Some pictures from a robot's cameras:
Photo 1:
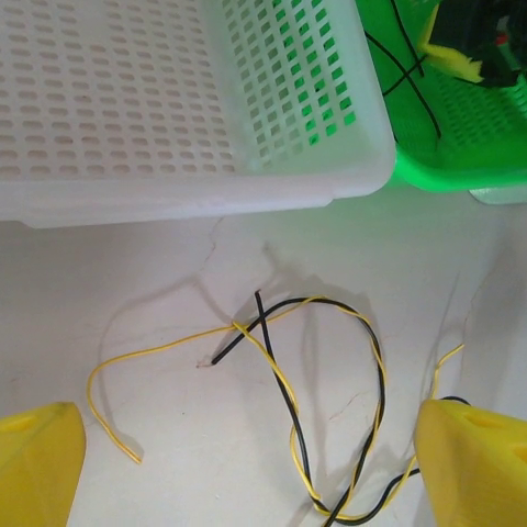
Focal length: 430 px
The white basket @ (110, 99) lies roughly 24.8 cm from the fingertips.
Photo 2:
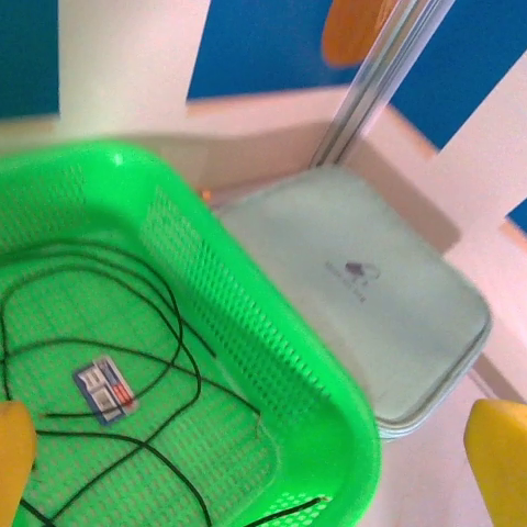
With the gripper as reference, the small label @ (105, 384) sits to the left.
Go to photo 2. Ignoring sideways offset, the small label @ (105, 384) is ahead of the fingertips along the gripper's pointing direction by 21.3 cm.
